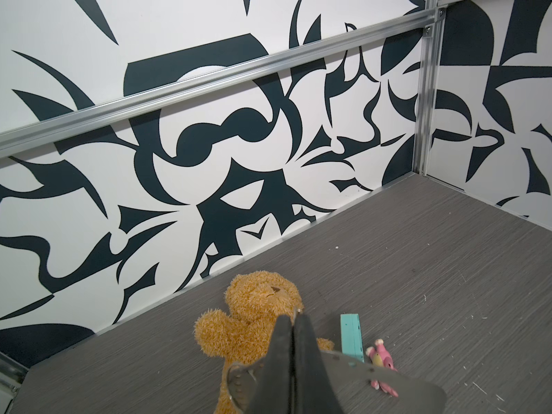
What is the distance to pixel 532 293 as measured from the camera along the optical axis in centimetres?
38.6

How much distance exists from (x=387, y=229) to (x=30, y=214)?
2.492 feet

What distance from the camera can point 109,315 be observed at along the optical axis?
0.60 metres

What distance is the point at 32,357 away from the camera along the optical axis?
0.57m

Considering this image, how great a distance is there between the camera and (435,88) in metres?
0.64

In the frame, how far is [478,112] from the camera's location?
1.845 feet

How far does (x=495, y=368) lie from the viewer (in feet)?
1.08

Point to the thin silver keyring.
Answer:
(228, 380)

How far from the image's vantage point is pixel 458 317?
15.39 inches

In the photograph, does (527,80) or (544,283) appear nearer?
(544,283)

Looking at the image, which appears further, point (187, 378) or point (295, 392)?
point (187, 378)

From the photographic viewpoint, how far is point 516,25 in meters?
0.43

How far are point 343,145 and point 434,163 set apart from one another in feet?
1.15

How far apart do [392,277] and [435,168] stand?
0.47 metres

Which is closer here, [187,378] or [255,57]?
[187,378]

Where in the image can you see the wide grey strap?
[374,376]

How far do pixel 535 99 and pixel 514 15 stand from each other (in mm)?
171

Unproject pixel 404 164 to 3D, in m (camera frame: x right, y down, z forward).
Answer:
(0.447, -0.138, 0.770)

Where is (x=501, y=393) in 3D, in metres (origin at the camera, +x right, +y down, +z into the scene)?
(0.311, 0.241, 0.307)
